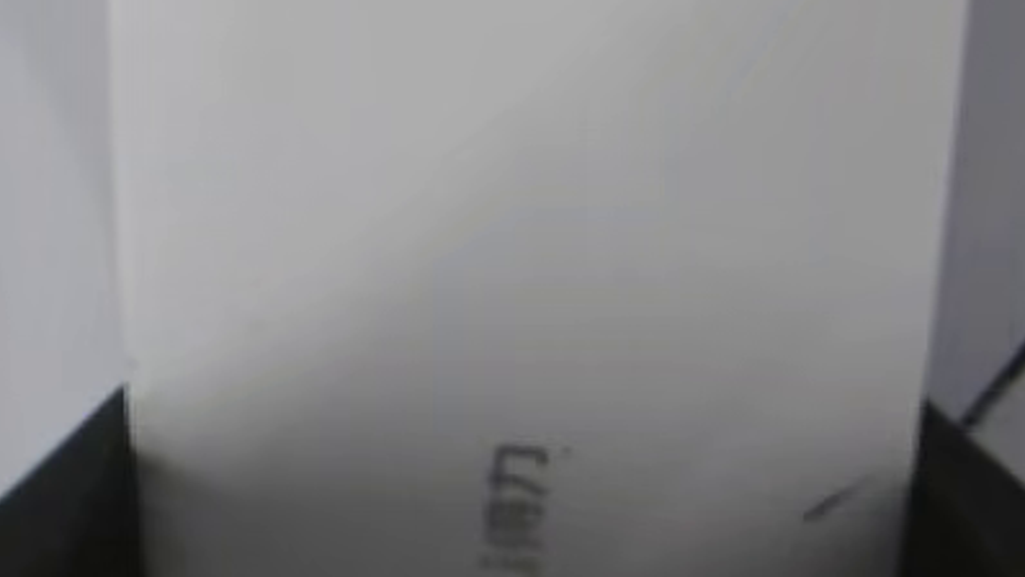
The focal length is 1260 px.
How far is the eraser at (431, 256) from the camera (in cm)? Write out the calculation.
Real size ≈ 6.1 cm
Edge pixels: (119, 256), (938, 256)
Size in pixels = 938 - 119 = 819 px
Distance = focal length · real size / size in pixels = 1260 · 6.1 / 819 = 9.4 cm
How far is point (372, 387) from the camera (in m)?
0.10
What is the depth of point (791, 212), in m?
0.09
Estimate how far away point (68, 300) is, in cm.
14.1
